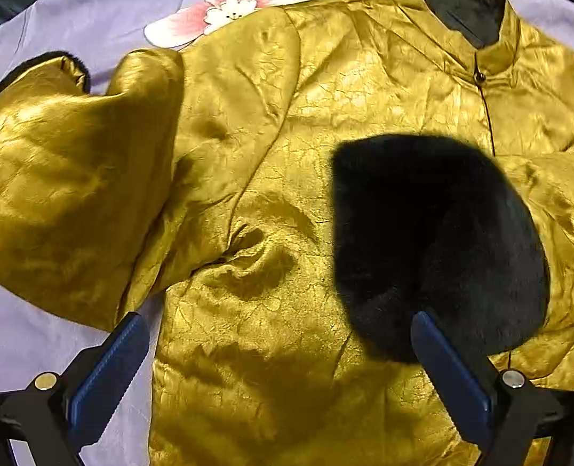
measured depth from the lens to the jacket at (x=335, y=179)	8.8 inches
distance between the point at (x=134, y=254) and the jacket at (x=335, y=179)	5.7 inches
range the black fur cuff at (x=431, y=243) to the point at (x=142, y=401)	9.4 inches
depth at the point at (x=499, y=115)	9.5 inches
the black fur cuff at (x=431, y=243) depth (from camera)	8.3 inches
